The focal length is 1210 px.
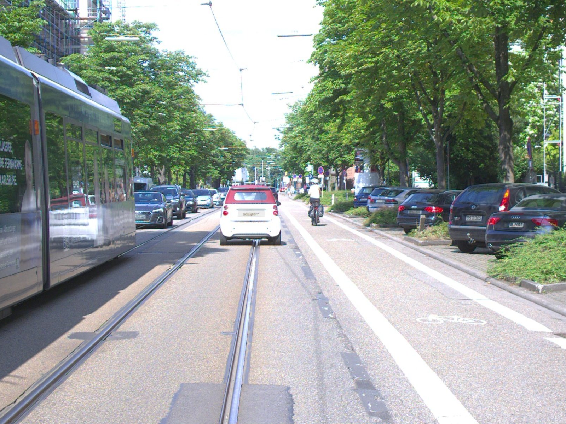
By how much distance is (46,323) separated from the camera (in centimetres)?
1363

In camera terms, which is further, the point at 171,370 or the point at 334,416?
the point at 171,370

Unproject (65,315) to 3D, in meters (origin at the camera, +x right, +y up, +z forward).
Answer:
(-2.60, -1.23, 14.49)

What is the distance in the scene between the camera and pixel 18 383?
9.44 meters

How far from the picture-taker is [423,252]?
28.6m

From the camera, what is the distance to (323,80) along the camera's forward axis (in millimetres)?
62334

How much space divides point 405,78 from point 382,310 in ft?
101

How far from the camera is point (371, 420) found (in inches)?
317

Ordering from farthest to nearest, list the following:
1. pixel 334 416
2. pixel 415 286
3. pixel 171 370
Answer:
pixel 415 286, pixel 171 370, pixel 334 416

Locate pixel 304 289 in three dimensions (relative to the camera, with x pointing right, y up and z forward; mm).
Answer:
(323, -1139, 17895)

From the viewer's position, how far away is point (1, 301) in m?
11.9

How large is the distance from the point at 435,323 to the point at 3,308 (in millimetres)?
4915

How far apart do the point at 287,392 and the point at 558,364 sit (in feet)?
10.2

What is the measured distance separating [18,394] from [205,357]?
2.26 m

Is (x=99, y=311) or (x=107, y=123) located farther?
(x=107, y=123)

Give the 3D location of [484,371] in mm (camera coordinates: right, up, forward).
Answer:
(1694, -1337, 10240)

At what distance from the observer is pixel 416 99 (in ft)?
191

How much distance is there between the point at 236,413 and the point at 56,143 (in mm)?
7709

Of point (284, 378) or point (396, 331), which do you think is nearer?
point (284, 378)

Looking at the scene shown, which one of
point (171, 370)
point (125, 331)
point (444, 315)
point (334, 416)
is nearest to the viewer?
point (334, 416)

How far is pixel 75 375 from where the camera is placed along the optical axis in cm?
1015

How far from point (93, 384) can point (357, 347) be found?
10.3 feet

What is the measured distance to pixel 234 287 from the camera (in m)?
18.2
